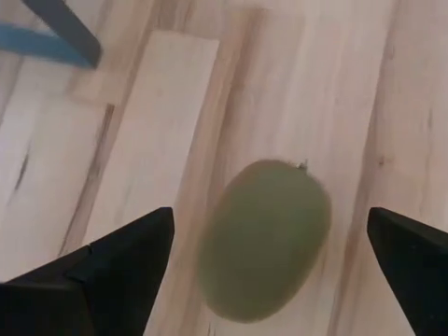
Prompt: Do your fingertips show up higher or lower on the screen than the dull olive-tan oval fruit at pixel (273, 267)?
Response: higher

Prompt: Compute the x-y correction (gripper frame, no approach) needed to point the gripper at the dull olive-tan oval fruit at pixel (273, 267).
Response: 0.2 cm right / 2.8 cm down

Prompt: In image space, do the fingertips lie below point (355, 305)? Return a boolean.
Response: false

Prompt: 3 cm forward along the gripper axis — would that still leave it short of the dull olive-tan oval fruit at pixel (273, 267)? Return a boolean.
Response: false

